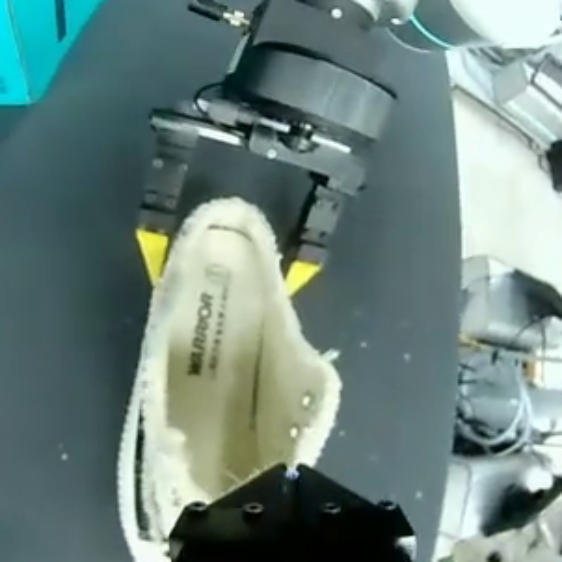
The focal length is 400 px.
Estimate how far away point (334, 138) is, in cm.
20.8
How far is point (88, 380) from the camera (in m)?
0.232
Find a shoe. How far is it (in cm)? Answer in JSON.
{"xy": [235, 397], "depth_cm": 24.5}
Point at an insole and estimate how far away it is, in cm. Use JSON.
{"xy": [214, 341], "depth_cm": 24.4}
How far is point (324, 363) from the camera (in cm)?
19.9
